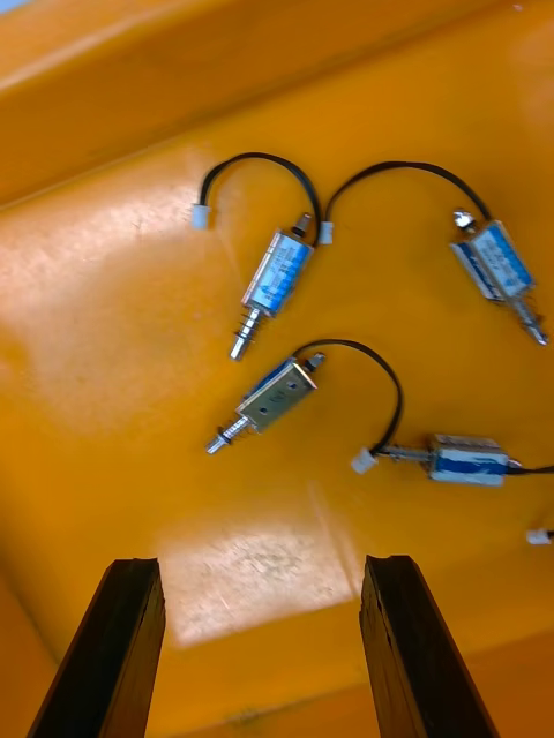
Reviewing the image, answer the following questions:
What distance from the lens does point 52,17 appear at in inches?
3.96

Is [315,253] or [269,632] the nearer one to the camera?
[315,253]

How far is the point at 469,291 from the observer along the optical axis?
7.11 inches

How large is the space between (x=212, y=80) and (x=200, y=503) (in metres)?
0.165

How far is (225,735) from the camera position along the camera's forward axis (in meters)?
0.232

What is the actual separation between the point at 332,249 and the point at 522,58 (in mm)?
94

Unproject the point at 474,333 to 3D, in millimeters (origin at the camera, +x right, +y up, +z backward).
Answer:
(85, 10, -185)

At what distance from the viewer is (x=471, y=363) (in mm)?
188

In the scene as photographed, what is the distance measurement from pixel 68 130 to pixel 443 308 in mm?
147

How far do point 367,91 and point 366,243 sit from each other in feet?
0.178

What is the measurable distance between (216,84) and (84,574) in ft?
0.701

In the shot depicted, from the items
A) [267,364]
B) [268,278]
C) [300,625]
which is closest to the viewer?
[268,278]

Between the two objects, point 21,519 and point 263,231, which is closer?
point 263,231

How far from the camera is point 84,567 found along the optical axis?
212mm

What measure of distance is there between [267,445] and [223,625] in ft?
0.322

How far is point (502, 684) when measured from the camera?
0.210 meters

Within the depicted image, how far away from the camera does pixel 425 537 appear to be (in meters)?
0.208

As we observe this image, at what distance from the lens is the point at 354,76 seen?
0.163 m

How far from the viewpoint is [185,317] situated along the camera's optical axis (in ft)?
0.602

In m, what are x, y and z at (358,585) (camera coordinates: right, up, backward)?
(0.044, -0.108, -0.214)

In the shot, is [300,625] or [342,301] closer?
[342,301]

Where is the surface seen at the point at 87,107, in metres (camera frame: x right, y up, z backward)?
(-0.050, 0.070, -0.125)

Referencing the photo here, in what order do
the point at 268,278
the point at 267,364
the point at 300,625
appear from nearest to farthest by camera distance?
the point at 268,278 < the point at 267,364 < the point at 300,625
